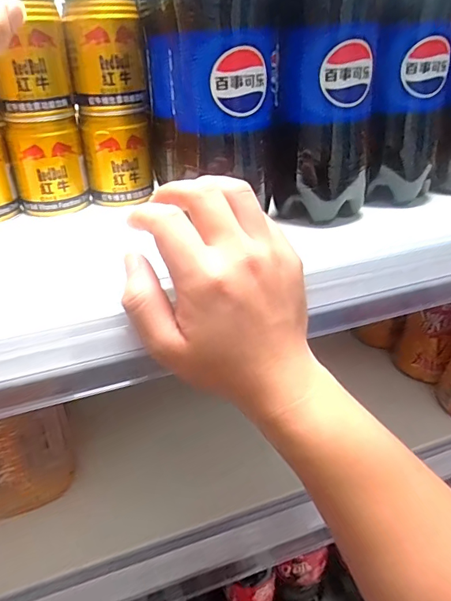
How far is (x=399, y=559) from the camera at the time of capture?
24.5 cm

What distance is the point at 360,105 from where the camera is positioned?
0.329 meters

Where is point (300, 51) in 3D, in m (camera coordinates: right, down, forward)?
(0.054, -0.182, 0.309)

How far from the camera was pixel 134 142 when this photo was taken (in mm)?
392

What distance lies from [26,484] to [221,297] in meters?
0.305

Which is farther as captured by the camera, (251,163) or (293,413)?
(251,163)

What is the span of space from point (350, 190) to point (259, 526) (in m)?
0.362

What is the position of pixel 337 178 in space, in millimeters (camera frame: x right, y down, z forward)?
(91, -100, 355)

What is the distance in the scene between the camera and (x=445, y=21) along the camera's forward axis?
330 millimetres

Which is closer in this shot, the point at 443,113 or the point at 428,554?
the point at 428,554

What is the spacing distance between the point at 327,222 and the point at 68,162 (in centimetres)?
23.5

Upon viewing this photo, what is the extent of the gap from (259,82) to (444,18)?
0.163m

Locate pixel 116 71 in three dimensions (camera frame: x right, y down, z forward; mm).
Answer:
(-92, -193, 353)

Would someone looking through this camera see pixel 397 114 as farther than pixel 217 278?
Yes

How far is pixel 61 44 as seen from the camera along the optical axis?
13.49 inches

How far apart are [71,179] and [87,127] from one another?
0.162 feet

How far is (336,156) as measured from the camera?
1.137 feet

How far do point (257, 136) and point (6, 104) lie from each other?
0.687 ft

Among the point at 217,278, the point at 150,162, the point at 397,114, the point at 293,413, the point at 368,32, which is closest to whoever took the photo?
the point at 217,278

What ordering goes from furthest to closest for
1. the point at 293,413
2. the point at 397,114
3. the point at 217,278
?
the point at 397,114 → the point at 293,413 → the point at 217,278

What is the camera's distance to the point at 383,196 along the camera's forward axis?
396 mm

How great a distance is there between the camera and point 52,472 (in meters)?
0.412

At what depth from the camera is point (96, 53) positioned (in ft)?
1.124
